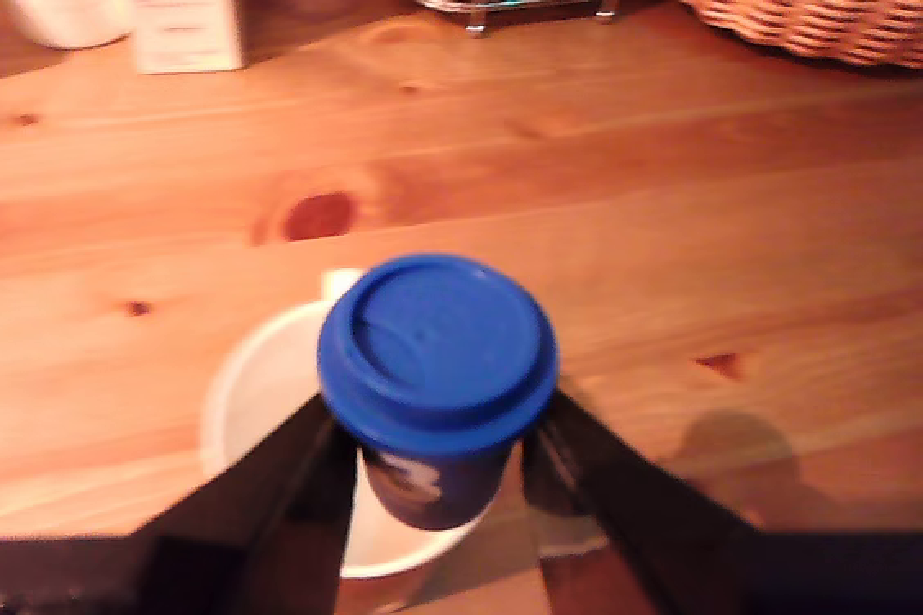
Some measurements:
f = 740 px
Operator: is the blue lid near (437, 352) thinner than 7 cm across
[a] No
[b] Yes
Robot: [b] Yes
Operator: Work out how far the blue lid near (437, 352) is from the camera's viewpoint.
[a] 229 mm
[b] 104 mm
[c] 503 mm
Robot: [b] 104 mm
